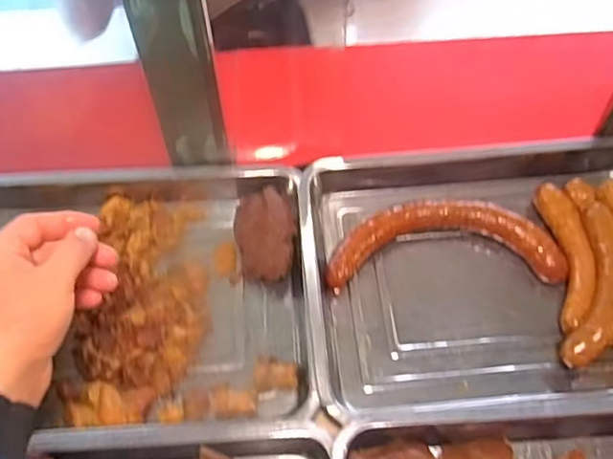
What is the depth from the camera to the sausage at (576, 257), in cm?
62.6
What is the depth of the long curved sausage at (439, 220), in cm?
64.0
